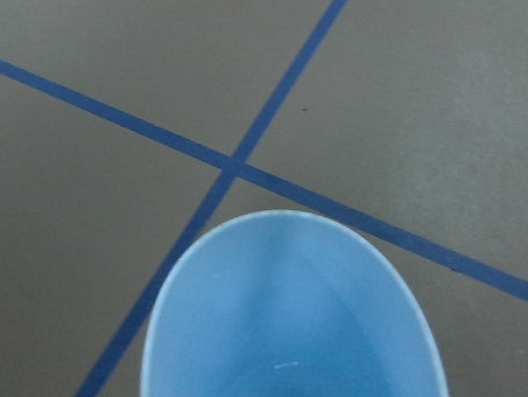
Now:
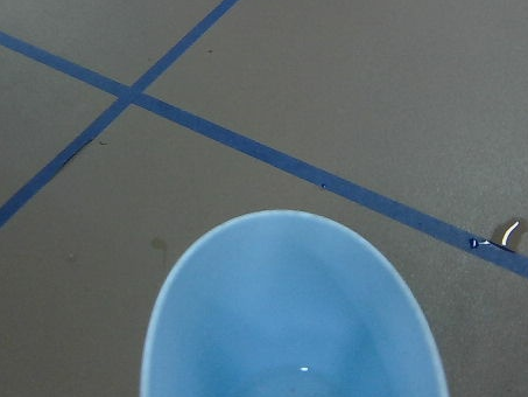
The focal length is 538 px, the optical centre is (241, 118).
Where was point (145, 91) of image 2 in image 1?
[247, 162]
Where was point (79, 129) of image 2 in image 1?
[190, 210]
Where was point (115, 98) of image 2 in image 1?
[219, 171]
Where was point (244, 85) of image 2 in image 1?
[350, 151]
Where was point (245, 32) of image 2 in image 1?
[335, 83]
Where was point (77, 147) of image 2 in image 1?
[194, 234]
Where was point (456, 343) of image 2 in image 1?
out of view
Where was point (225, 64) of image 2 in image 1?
[324, 125]
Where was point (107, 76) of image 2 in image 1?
[203, 143]
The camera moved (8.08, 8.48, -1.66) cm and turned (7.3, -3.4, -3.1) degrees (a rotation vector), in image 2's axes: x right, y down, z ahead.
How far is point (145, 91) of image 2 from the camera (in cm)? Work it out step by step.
Match in image 1: (247, 162)
Lens distortion: small
Corrected for the turn = (247, 162) rotated by (-7.3, 3.4, 3.1) degrees = (275, 233)
Parallax in y = 233 - 91 = 142 px
Pixels from centre = 233 - 118 = 115 px
Depth = (focal length × move down - pixels from centre × move ahead) / parallax = (538 × 8.48 - 115 × (-1.66)) / 142 = (4562.24 - (-190.9)) / 142 = 4753.14 / 142 = 33.5 cm
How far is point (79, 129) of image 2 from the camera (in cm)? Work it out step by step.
Match in image 1: (190, 210)
Lens distortion: small
Corrected for the turn = (190, 210) rotated by (-7.3, 3.4, 3.1) degrees = (214, 280)
Parallax in y = 280 - 129 = 151 px
Pixels from centre = 280 - 118 = 162 px
Depth = (focal length × move down - pixels from centre × move ahead) / parallax = (538 × 8.48 - 162 × (-1.66)) / 151 = (4562.24 - (-268.92)) / 151 = 4831.16 / 151 = 32.0 cm
